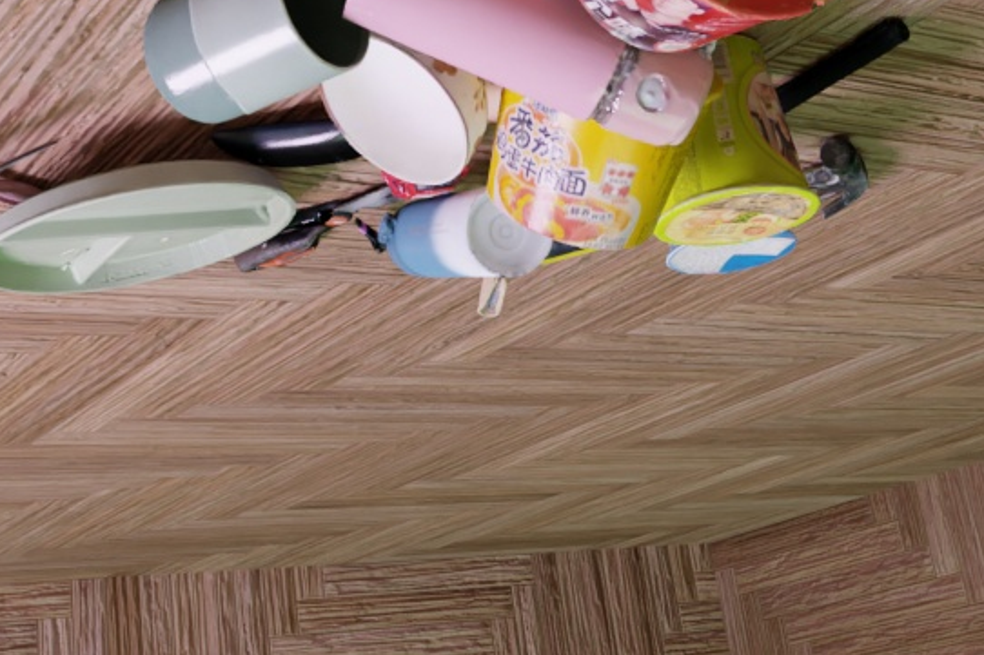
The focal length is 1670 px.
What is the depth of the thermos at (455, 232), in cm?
121.5
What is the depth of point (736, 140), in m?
1.082
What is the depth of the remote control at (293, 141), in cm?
114.4
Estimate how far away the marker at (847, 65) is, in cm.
119.3
